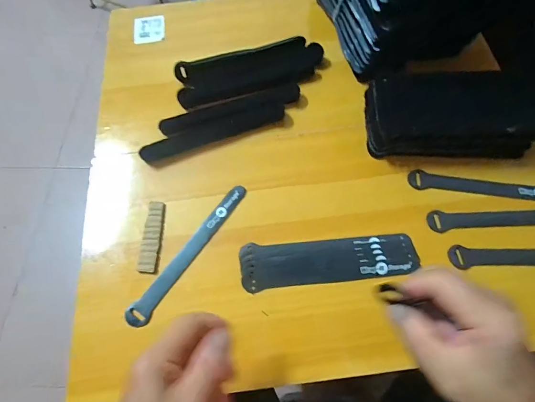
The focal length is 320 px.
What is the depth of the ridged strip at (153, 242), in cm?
37.9
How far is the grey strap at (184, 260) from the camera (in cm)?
37.8
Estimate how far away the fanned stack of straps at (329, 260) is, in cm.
36.8
